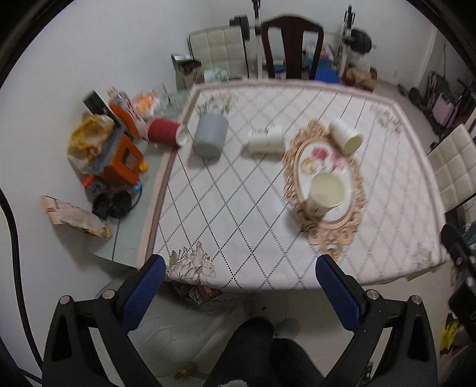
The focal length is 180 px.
[request] Is the grey cup near <210, 135>'s width bigger than 14 centimeters?
[reply] No
[request] How far into the scene is the grey cup near <210, 135>, counting from the camera? Tell me briefly.
[reply] Depth: 41.6 centimeters.
